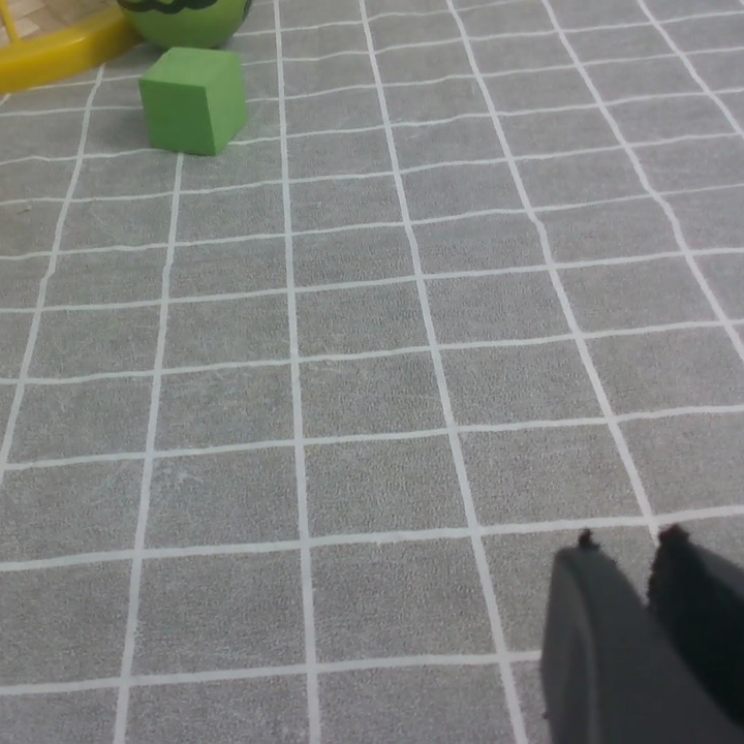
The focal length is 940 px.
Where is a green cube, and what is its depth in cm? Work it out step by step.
Location: (193, 94)
Edges: (193, 49), (193, 153)
Size in pixels = 153 - 49 = 104 px
True size ≈ 4.9 cm
Distance = focal length · true size / size in pixels = 940 · 4.9 / 104 = 44.3 cm
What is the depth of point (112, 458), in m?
0.31
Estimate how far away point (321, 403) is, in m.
0.32
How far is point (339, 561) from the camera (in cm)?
26.9
